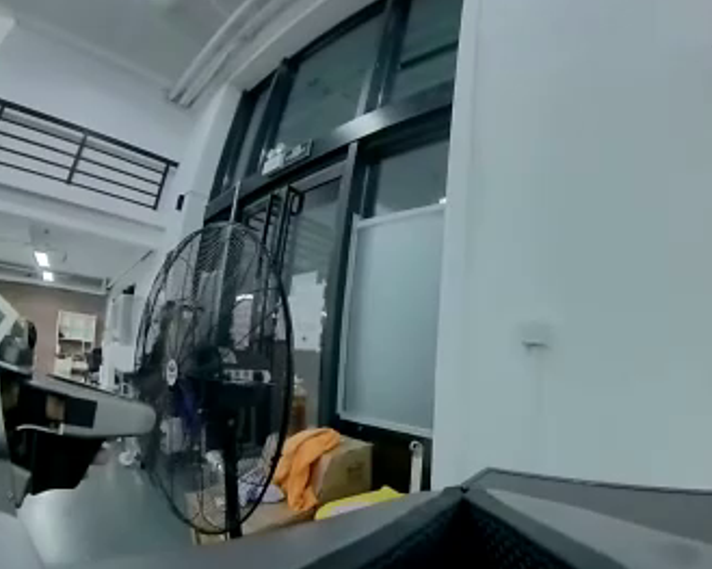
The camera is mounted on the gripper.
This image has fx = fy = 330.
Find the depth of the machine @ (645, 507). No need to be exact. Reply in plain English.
Close to 36 centimeters.

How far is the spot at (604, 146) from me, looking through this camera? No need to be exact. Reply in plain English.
89 centimeters, roughly.

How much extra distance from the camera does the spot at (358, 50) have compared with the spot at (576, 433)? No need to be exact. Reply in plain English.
227 centimeters farther.

